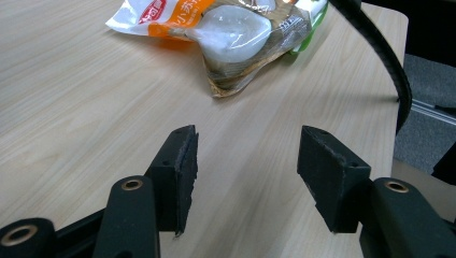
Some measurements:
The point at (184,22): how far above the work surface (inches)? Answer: about 1.0 inches
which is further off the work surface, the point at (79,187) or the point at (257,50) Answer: the point at (257,50)
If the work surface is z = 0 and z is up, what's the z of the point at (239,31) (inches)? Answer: about 1.5 inches
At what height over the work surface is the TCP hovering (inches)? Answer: about 2.7 inches
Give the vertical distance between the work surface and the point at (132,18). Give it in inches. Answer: about 0.7 inches
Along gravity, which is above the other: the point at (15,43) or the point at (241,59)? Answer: the point at (241,59)
